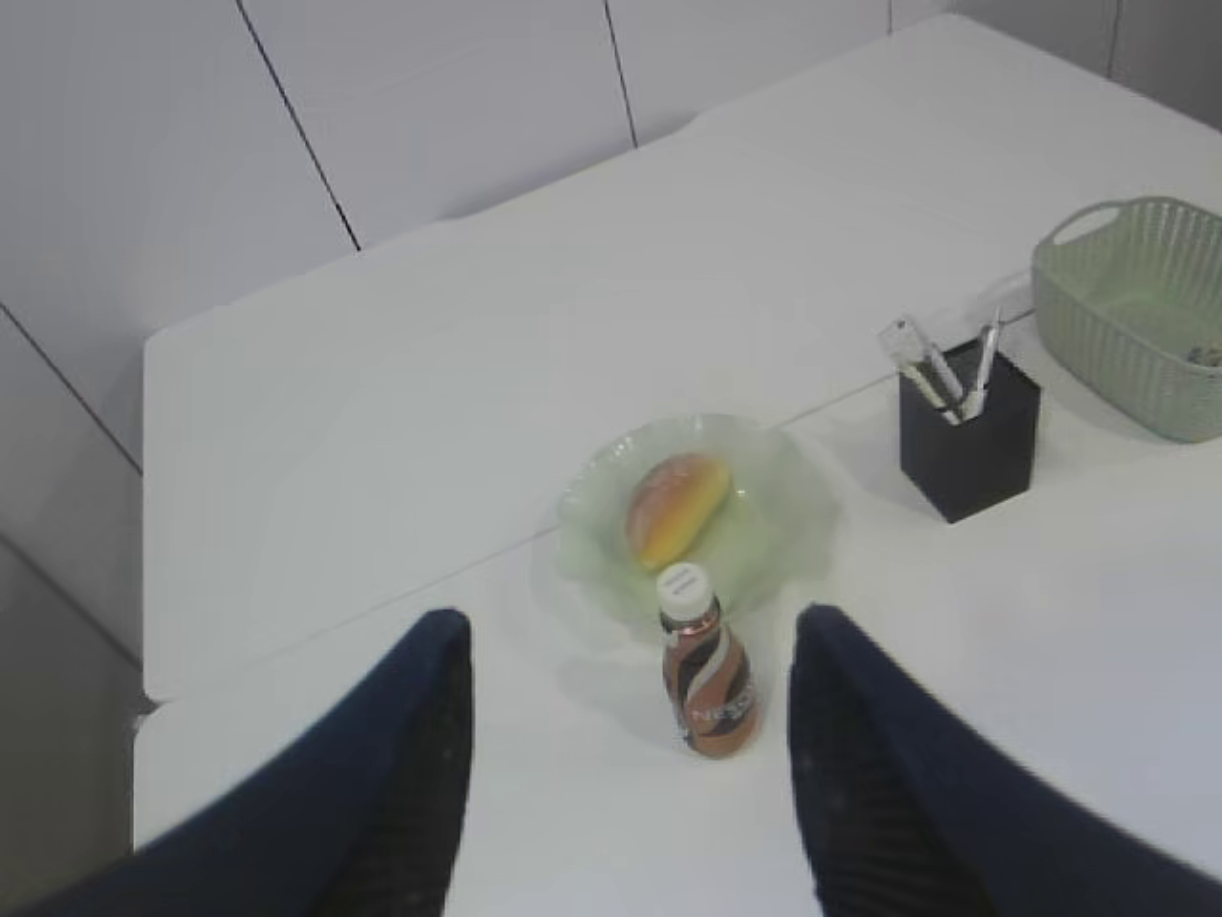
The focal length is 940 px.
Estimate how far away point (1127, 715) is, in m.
0.595
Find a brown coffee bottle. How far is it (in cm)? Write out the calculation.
Pixel: (707, 669)
Edge pixels: (663, 672), (741, 647)
Apparent size = √((741 − 663)² + (672 − 647)²) = 82 px
Physical size ≈ 5.2 cm
Distance from the camera = focal length × physical size ÷ apparent size = 940 × 5.2 ÷ 82 = 59.6 cm
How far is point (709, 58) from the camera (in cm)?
125.9
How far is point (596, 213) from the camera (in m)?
1.161
